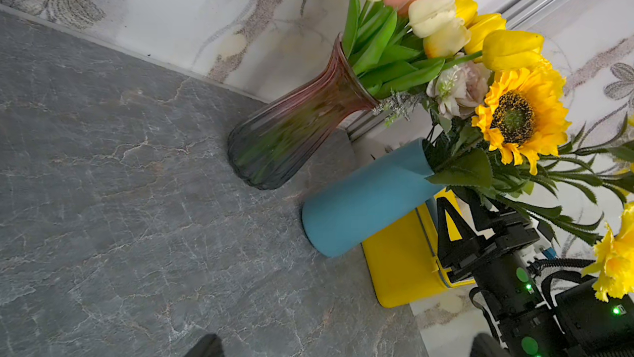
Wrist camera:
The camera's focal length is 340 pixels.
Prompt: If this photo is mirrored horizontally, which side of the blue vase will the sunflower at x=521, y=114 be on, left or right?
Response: left

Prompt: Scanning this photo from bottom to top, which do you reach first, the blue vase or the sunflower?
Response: the blue vase

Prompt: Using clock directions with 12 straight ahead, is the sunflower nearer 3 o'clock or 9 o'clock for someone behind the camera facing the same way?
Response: 3 o'clock

